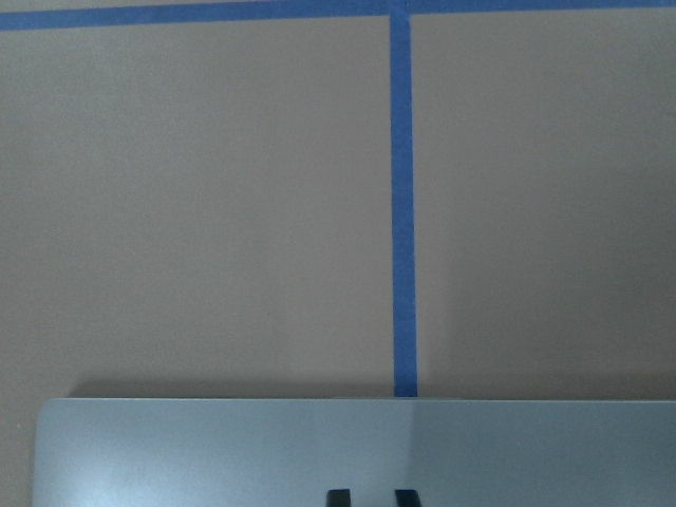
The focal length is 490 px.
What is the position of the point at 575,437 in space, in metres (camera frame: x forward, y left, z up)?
(0.201, -0.097, -0.075)

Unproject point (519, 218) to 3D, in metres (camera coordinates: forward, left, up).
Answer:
(0.221, -0.082, 0.017)

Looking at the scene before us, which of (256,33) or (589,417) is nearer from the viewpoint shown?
(589,417)

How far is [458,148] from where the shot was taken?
227 millimetres

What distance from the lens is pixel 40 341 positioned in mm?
228

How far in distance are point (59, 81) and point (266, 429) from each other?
19.8 centimetres

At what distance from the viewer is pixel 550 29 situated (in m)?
0.23

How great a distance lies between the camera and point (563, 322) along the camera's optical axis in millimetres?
214

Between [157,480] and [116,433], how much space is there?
0.089ft

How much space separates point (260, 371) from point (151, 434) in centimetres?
5.3

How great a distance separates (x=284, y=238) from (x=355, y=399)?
0.259 ft

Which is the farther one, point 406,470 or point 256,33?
point 256,33

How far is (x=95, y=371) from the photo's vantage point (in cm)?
22.5

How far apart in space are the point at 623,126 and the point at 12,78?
0.30m

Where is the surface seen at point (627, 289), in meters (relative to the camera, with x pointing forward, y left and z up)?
(0.214, -0.127, -0.015)

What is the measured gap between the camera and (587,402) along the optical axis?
7.96 inches

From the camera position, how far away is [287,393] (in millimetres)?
218

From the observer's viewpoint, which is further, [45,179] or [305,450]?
[45,179]

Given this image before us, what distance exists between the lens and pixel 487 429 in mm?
204

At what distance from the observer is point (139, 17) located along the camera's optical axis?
9.68 inches

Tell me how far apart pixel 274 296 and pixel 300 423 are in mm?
57
